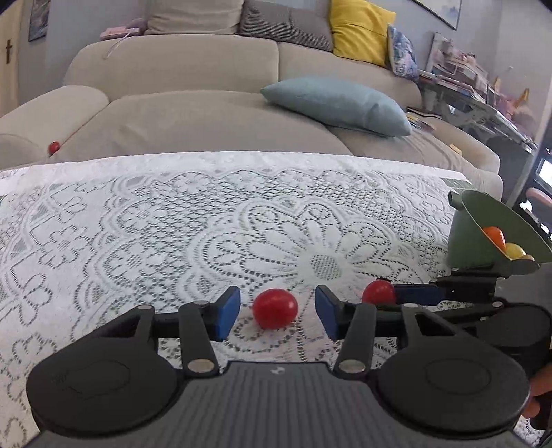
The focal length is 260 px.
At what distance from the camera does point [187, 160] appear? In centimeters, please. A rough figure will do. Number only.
38

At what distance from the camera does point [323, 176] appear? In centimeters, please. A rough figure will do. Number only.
40

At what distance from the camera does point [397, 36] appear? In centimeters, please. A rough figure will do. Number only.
105

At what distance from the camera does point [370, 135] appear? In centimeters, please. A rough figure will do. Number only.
67

